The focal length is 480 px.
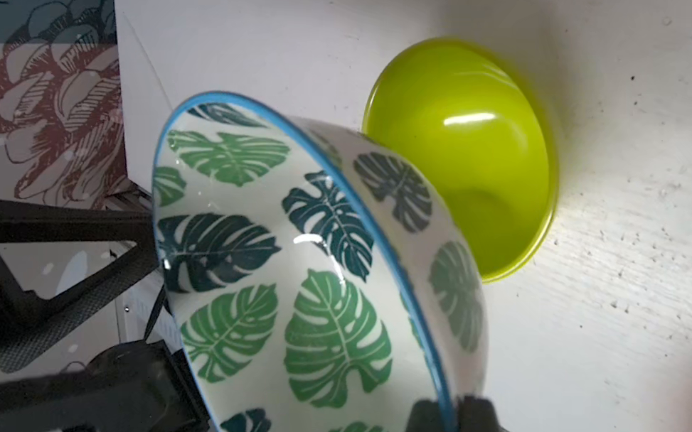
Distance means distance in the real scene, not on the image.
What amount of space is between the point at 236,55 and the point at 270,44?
0.156ft

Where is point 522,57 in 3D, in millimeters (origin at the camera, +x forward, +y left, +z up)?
(236, -94, 79)

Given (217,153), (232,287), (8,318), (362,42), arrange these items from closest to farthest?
(217,153)
(232,287)
(8,318)
(362,42)

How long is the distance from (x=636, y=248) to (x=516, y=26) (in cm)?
12.4

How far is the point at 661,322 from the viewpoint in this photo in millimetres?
221

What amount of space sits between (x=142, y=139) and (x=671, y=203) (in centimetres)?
53.1

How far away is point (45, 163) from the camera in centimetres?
63.2

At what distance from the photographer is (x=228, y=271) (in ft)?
0.544

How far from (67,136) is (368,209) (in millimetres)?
643

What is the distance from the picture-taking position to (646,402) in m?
0.238

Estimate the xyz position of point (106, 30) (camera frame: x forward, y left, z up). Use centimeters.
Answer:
(61.5, 27.4, 20.7)

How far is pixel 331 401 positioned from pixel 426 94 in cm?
14.2

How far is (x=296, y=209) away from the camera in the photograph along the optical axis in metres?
0.164

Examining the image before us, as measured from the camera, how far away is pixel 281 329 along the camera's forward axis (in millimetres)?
170

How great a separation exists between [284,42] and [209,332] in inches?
10.06

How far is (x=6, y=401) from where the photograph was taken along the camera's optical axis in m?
0.117

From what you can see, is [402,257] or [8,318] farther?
[8,318]

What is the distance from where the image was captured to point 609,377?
24.9 cm

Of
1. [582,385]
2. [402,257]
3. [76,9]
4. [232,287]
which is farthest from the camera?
[76,9]

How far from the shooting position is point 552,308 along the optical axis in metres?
0.264

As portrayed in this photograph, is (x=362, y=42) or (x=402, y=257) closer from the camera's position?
(x=402, y=257)

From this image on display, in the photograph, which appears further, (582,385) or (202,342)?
(582,385)

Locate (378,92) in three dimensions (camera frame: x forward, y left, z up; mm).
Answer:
(236, -17, 58)
